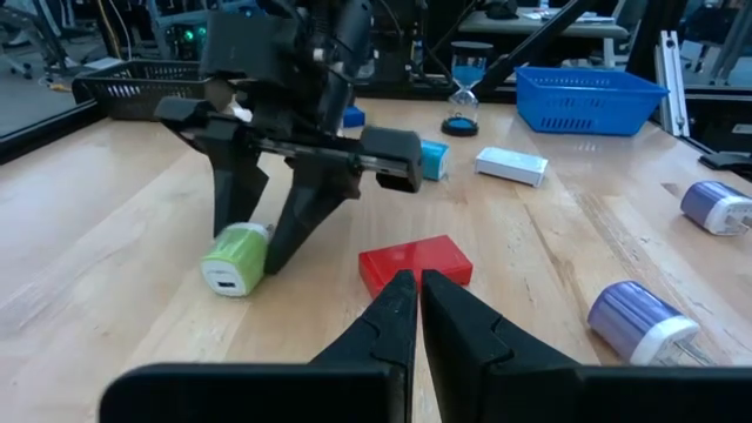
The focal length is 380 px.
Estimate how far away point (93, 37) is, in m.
3.66
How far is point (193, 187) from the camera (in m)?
0.33
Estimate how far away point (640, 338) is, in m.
0.17
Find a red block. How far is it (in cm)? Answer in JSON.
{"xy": [431, 253], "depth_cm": 23.5}
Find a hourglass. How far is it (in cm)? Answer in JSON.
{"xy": [471, 52], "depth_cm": 40.9}
